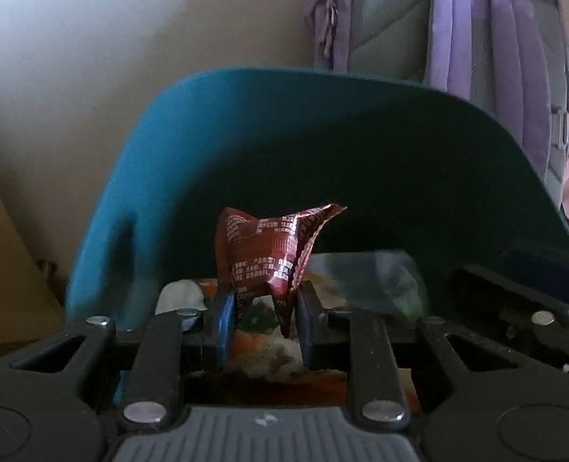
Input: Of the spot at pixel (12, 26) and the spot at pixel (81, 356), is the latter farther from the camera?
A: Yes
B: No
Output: B
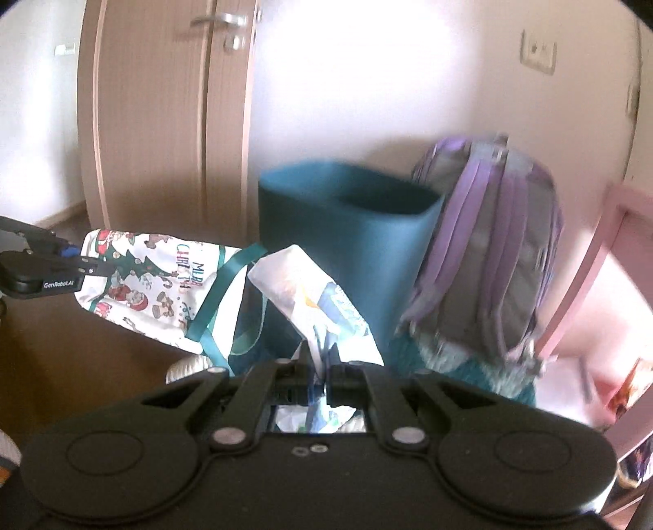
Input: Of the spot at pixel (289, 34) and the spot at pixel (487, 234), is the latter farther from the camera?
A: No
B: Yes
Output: A
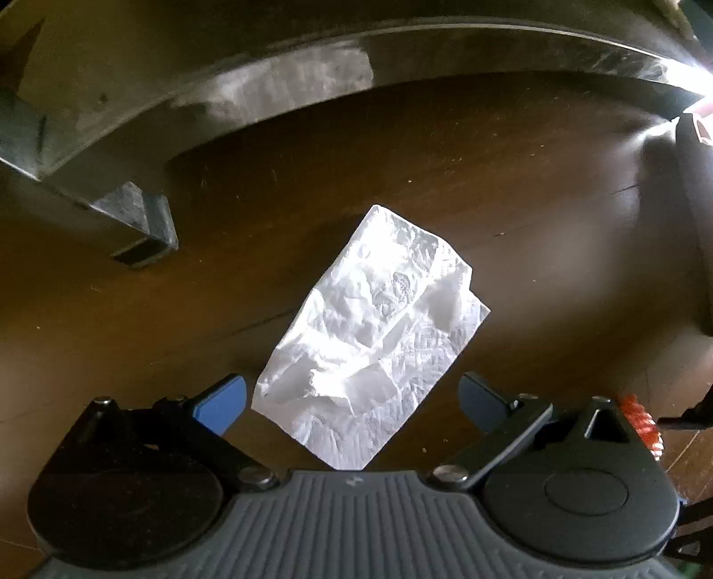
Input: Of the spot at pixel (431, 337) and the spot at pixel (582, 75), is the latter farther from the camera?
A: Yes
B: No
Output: A
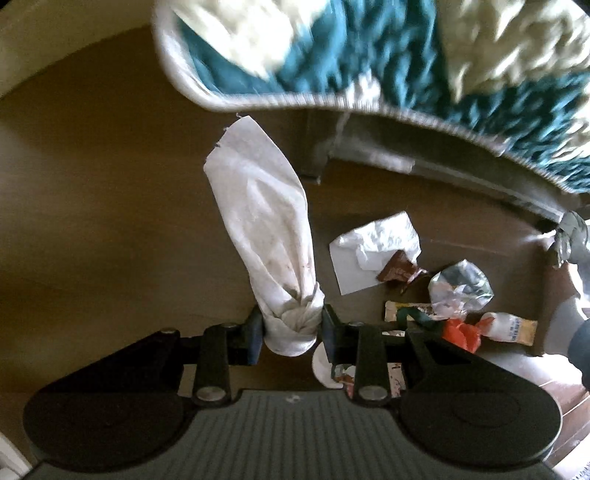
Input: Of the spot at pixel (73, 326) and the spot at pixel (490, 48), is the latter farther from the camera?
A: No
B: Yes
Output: A
